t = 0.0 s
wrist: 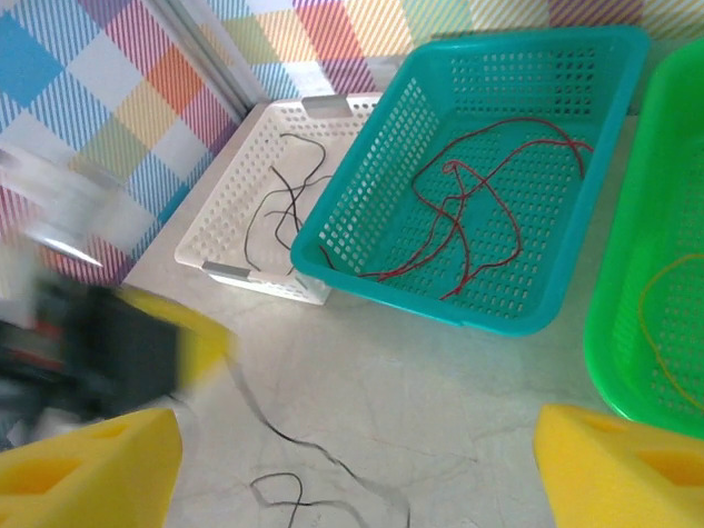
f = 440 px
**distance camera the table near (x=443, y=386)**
42.5 centimeters

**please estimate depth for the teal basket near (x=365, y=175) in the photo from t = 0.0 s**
51.0 centimeters

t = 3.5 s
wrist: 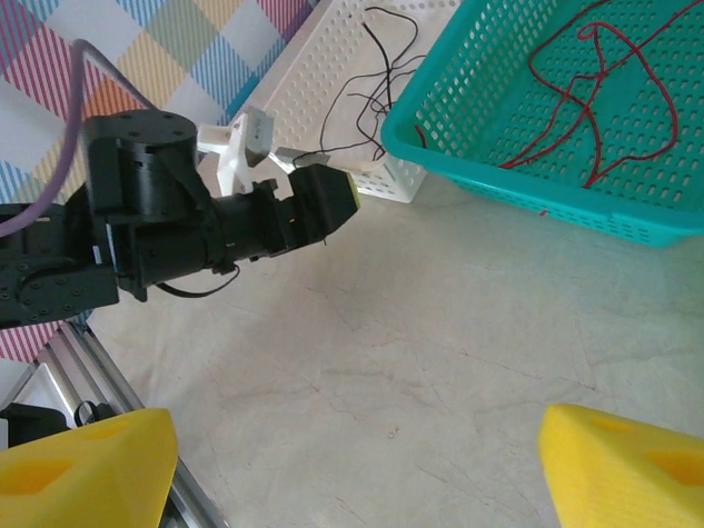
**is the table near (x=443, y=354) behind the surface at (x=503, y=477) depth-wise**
Yes

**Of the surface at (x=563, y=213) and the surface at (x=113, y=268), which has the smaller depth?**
The surface at (x=113, y=268)

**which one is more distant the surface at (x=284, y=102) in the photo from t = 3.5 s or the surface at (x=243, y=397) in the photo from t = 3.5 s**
The surface at (x=284, y=102) in the photo from t = 3.5 s

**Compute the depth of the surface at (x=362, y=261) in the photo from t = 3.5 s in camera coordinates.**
46.2 centimeters

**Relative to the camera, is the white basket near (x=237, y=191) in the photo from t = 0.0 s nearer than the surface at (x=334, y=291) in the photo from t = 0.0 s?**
No

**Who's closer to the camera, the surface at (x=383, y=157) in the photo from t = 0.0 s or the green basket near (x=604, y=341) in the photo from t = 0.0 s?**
The green basket near (x=604, y=341) in the photo from t = 0.0 s

